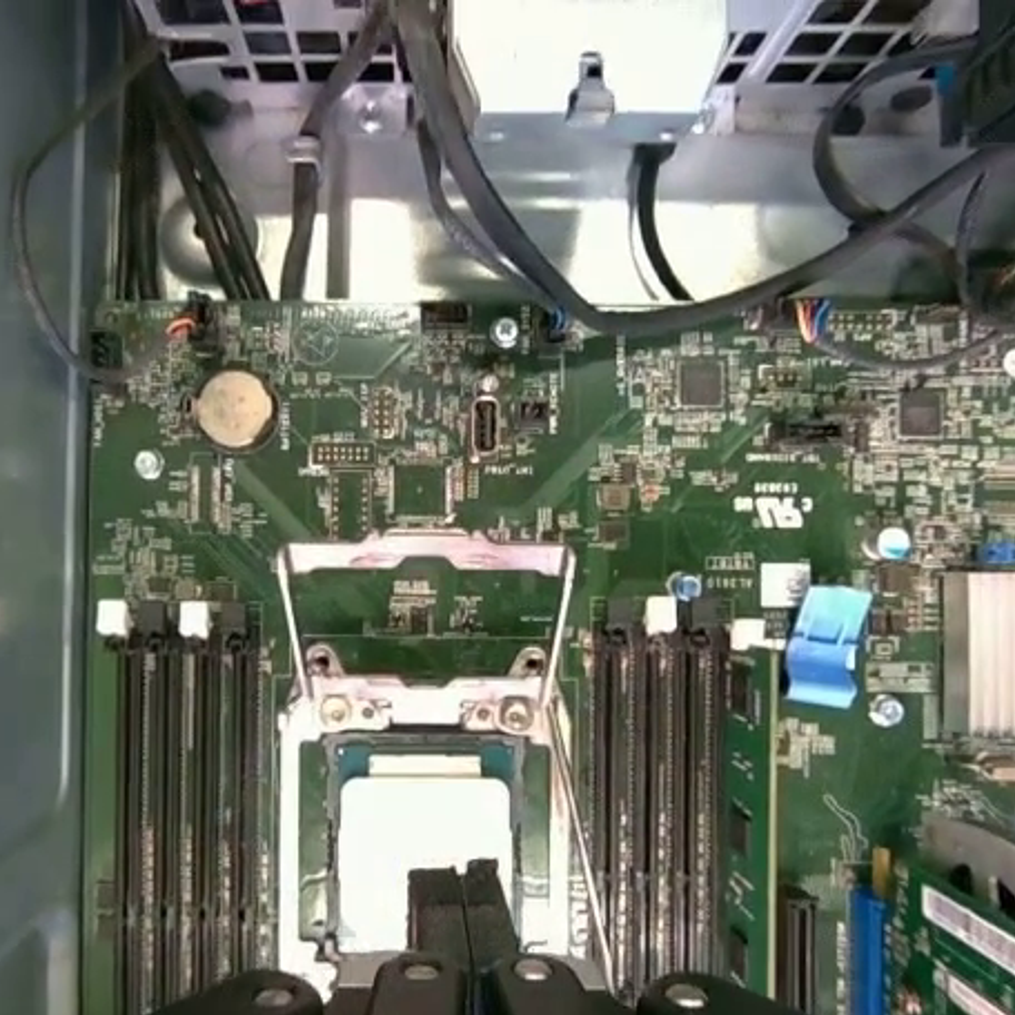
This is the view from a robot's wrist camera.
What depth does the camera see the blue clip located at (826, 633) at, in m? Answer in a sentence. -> In this image, the depth of the blue clip located at (826, 633) is roughly 0.226 m.
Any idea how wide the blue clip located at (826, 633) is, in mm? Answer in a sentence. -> The true width of the blue clip located at (826, 633) is 16 mm.
